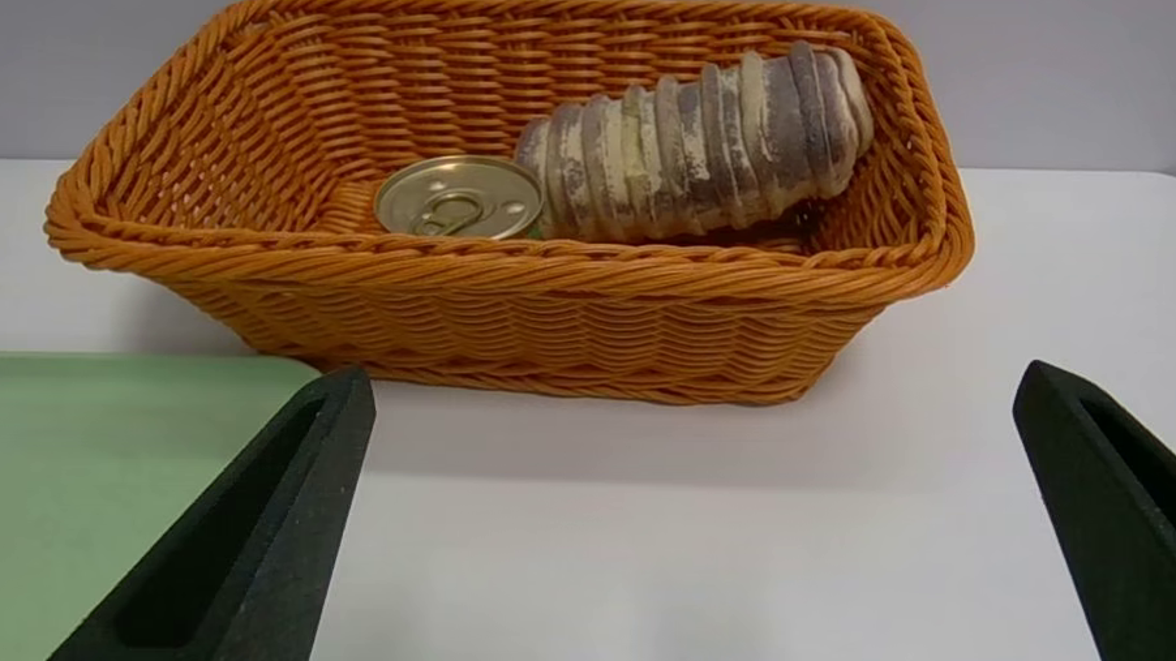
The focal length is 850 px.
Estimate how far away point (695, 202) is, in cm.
34.8
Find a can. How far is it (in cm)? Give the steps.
Location: (463, 194)
Opposite edges: (377, 192), (541, 198)
Apparent size = sqrt((541 - 377)^2 + (198 - 192)^2) = 164 px
Physical size ≈ 6.7 cm
Depth = focal length * physical size / apparent size = 850 * 6.7 / 164 = 34.7 cm
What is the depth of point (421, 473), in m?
0.318
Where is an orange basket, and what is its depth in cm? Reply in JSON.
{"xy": [335, 84], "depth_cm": 39.5}
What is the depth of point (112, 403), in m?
0.332
